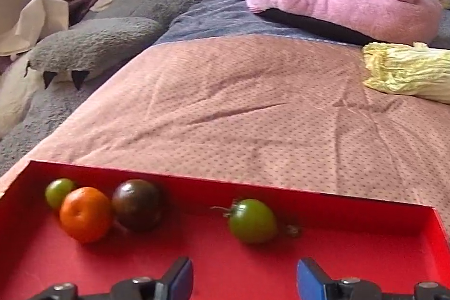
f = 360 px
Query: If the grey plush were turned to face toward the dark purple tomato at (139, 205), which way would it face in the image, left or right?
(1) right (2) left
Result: (1) right
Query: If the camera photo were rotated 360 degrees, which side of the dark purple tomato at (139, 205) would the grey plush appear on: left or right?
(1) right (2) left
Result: (2) left
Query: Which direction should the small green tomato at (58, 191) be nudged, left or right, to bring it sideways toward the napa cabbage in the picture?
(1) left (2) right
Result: (2) right
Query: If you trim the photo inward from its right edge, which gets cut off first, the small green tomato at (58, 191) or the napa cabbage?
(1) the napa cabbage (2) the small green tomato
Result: (1) the napa cabbage
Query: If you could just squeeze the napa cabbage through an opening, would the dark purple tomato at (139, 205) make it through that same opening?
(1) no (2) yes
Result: (2) yes
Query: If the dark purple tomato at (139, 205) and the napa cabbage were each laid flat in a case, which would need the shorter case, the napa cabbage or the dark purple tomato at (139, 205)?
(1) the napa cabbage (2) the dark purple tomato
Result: (2) the dark purple tomato
